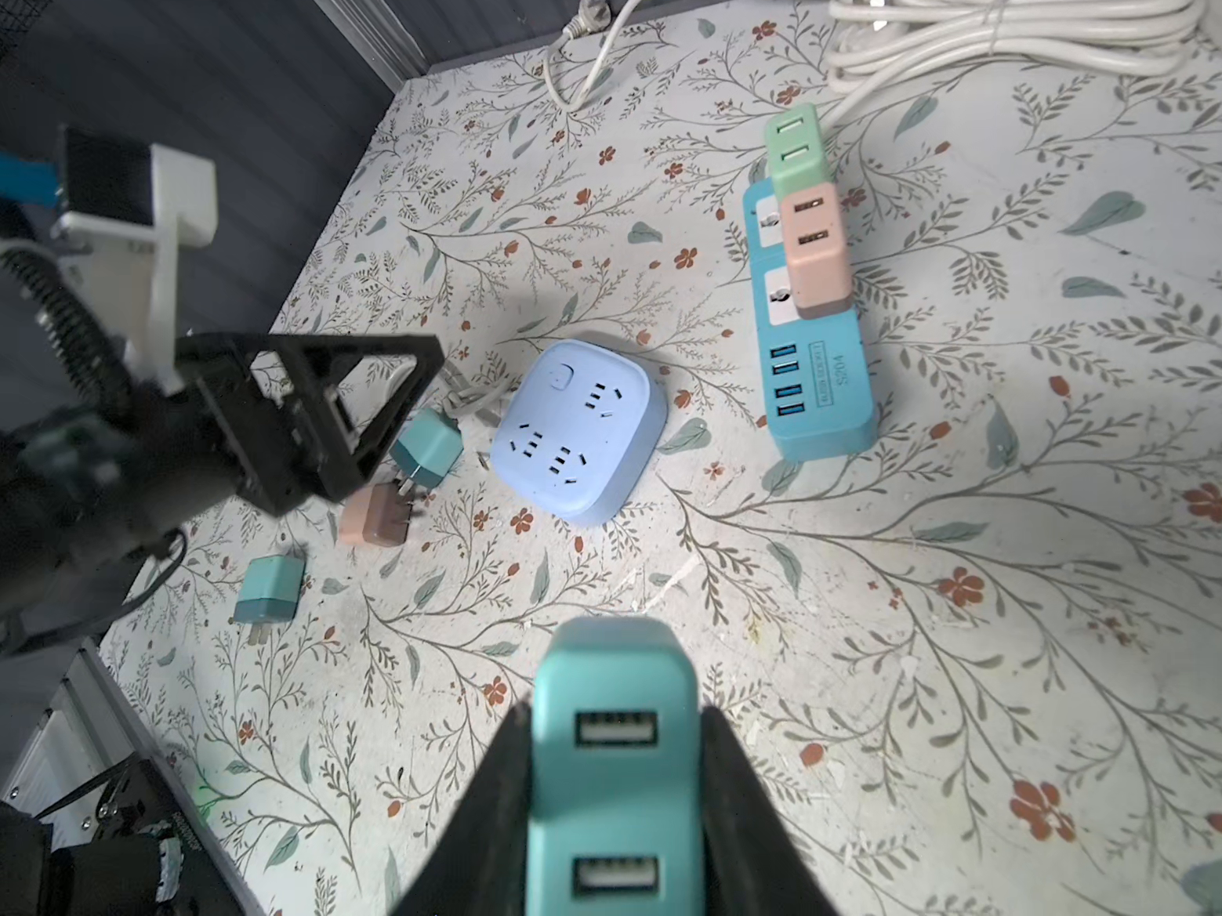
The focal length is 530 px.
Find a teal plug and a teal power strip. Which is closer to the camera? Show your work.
Teal plug: pixel (617, 826), depth ≈ 7.6 cm
Teal power strip: pixel (815, 381), depth ≈ 25.8 cm
Comparison: 7.6 < 25.8
Answer: teal plug
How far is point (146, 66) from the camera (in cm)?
51.8
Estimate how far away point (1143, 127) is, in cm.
25.8
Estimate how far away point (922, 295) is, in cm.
28.0
